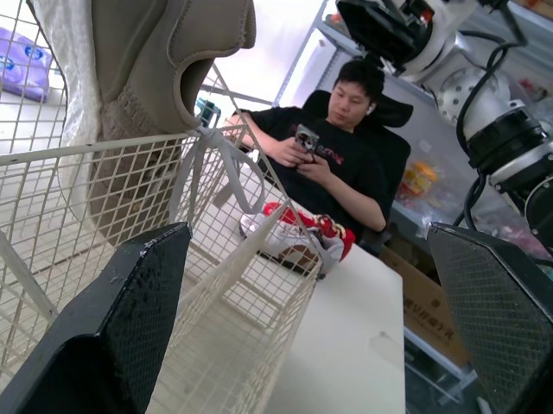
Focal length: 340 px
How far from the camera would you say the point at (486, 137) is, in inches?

About 12.6 inches from the camera.

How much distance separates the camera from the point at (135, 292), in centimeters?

Roughly 6.5 centimeters from the viewpoint.

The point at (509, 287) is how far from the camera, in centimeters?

Roughly 6.5 centimeters.

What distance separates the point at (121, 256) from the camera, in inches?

Roughly 2.8 inches from the viewpoint.

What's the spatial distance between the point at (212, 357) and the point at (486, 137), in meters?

~0.335 meters

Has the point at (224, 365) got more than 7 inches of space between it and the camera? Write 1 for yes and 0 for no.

1

